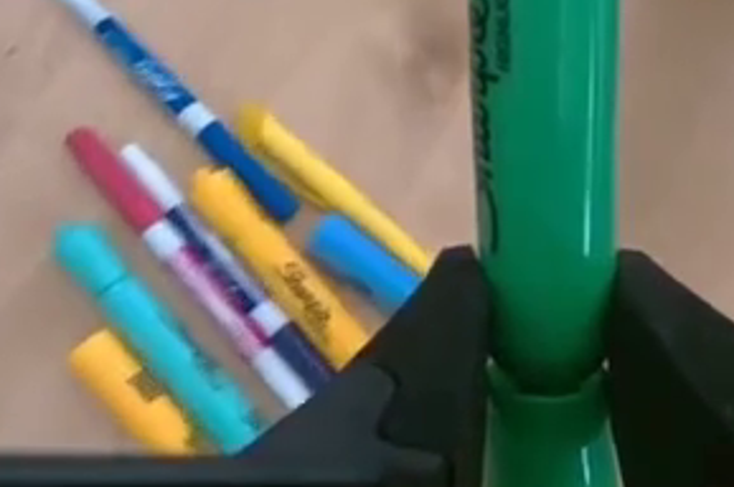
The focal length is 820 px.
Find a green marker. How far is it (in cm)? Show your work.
Pixel: (542, 44)
Endpoints: (476, 152), (613, 152)
Size in pixels = 613 − 476 = 137 px
Physical size ≈ 1.6 cm
Distance from the camera = focal length × physical size ÷ size in pixels = 820 × 1.6 ÷ 137 = 9.6 cm
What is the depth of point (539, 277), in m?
0.096
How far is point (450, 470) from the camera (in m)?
0.062
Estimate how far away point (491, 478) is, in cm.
10.5
